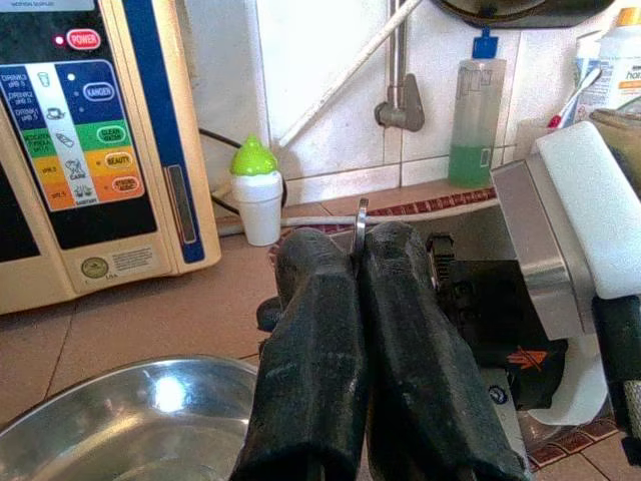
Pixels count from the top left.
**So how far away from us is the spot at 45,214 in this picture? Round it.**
~11 inches.

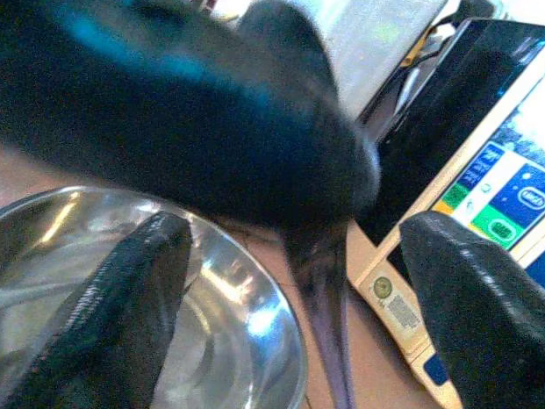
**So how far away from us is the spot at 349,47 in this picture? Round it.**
~11 inches.

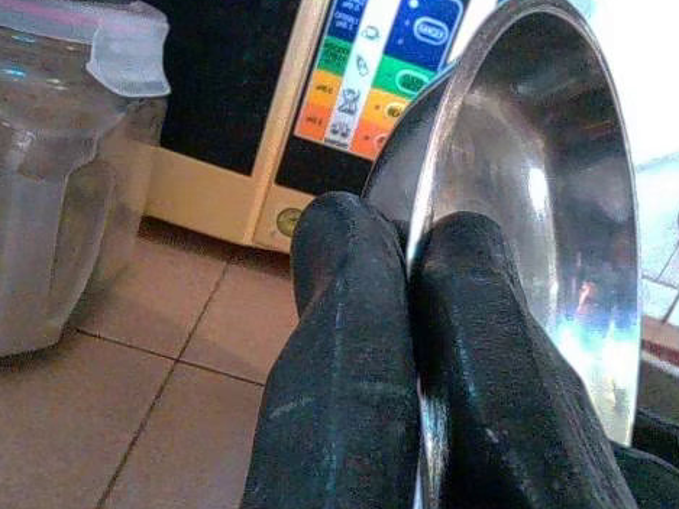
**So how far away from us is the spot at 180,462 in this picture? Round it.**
~9 inches.

